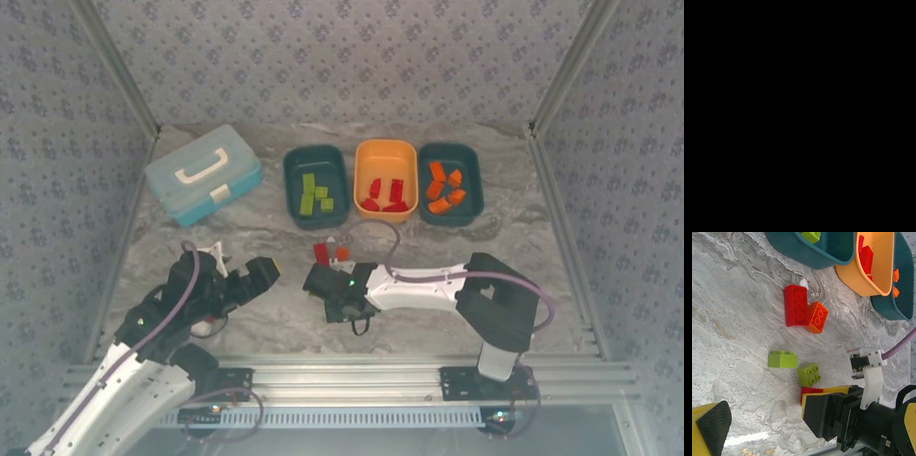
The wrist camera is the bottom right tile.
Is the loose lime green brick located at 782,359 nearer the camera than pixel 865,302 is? yes
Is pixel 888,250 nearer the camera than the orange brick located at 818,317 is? no
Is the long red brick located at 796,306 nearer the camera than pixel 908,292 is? yes
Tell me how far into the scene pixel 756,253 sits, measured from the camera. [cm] 27 centimeters from the camera.
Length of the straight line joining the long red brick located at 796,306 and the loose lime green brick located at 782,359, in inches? Around 4 inches, point to point.
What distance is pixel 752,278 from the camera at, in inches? I'd say 10 inches.
